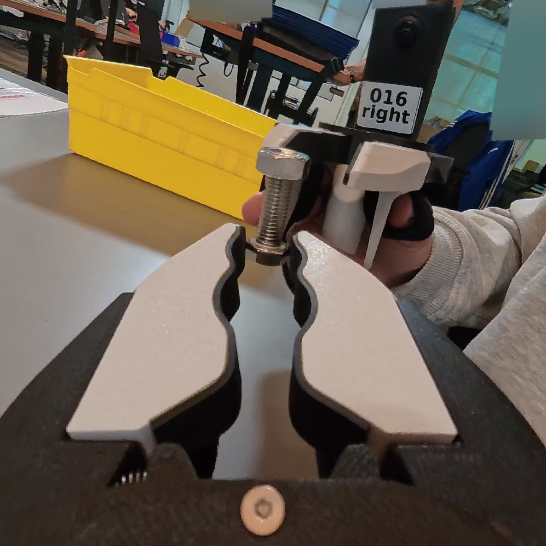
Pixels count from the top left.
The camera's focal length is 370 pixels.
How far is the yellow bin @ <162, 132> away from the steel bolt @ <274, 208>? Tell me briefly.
Around 0.336 m.

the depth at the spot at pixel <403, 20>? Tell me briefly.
Roughly 0.212 m.

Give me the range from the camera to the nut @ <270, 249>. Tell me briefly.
0.126 m, roughly.

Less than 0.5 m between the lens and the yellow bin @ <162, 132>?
yes

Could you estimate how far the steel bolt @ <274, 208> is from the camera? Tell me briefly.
Looks like 0.122 m.

